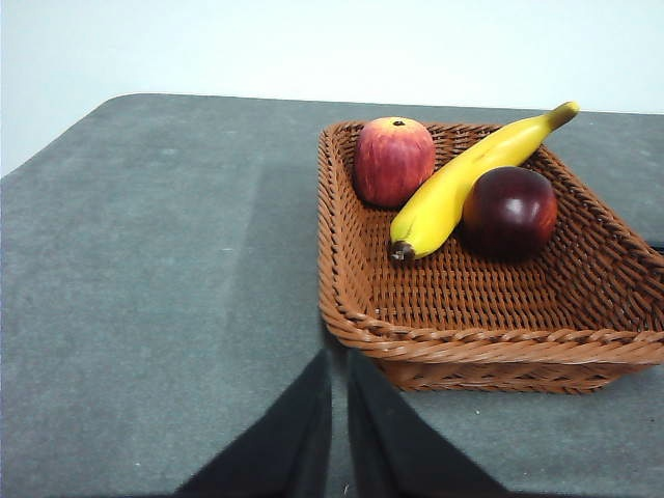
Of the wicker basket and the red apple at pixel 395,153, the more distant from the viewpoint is the red apple.
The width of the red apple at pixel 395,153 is 6.4 cm.
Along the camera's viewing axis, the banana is 32.6 cm out.
